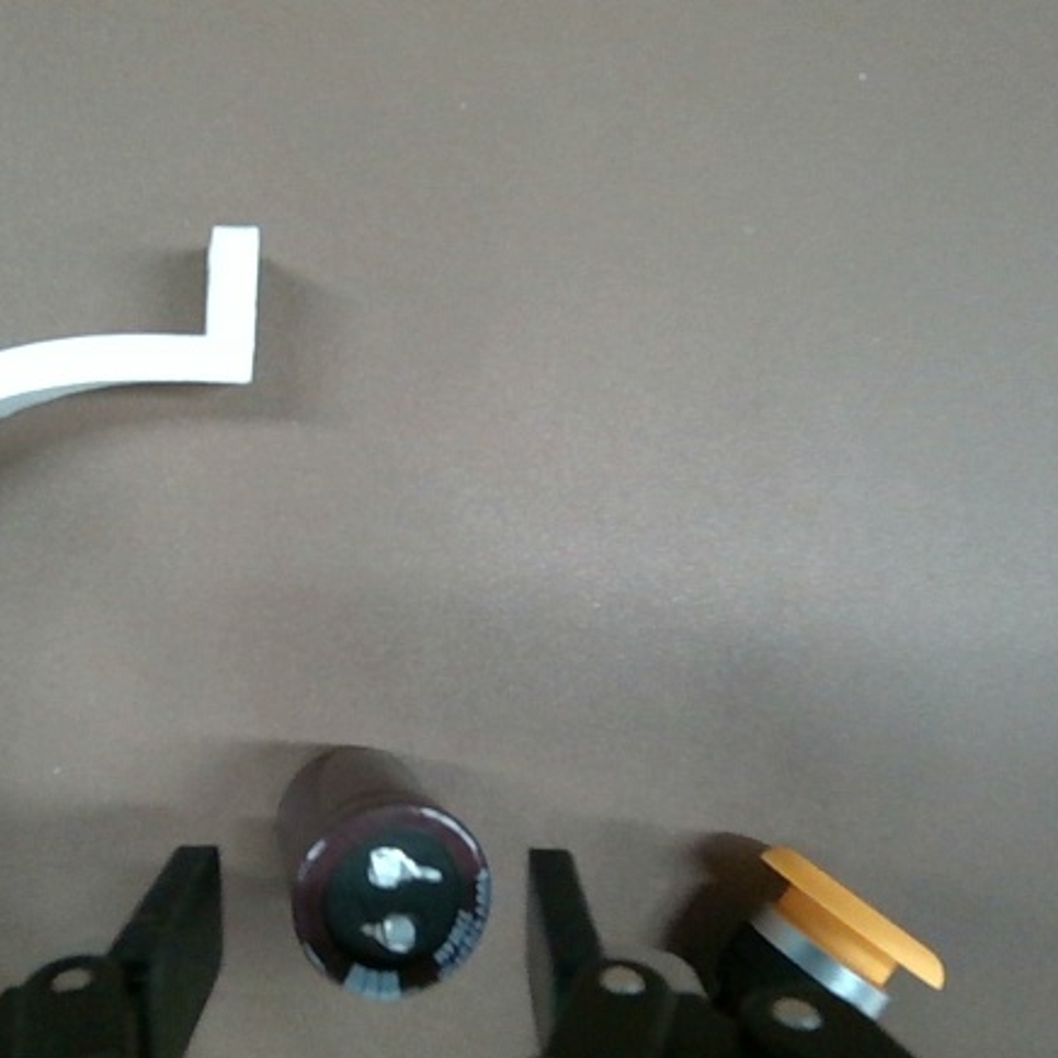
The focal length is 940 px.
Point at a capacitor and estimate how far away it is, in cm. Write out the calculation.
Pixel: (391, 882)
Opposite edges: (302, 945), (441, 806)
Apparent size = √((441 − 302)² + (945 − 806)²) = 197 px
True size ≈ 2.7 cm
Distance = focal length × true size ÷ apparent size = 940 × 2.7 ÷ 197 = 12.9 cm
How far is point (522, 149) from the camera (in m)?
0.180
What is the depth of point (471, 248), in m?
0.179
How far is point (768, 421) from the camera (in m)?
0.192
